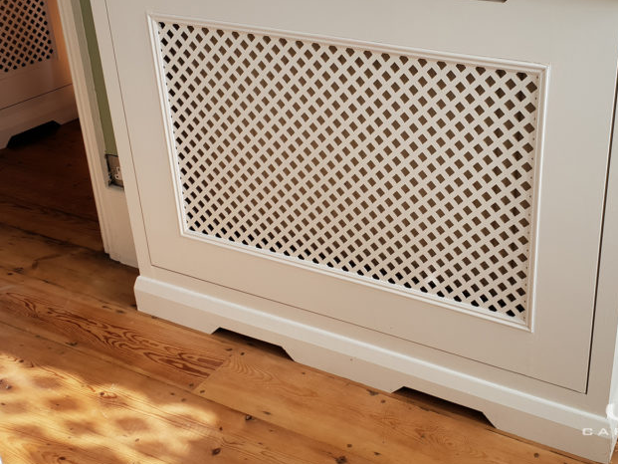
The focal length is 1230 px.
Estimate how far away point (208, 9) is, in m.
2.436
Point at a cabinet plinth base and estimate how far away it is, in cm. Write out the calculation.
Pixel: (386, 367)
Opposite edges: (135, 288), (613, 443)
Size in the image = sqrt((613 - 135)^2 + (443 - 288)^2) = 503 px
Real size ≈ 103.7 cm
Depth = focal length * real size / size in the image = 1230 * 103.7 / 503 = 253.6 cm
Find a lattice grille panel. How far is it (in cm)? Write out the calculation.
Pixel: (359, 158)
Opposite edges: (165, 87), (529, 218)
Size in the image = sqrt((529 - 165)^2 + (218 - 87)^2) = 387 px
Real size ≈ 76.4 cm
Depth = focal length * real size / size in the image = 1230 * 76.4 / 387 = 242.8 cm
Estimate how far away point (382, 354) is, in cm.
253.8
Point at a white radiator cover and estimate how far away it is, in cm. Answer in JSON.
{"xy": [390, 156], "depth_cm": 237.5}
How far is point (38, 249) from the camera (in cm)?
308.0
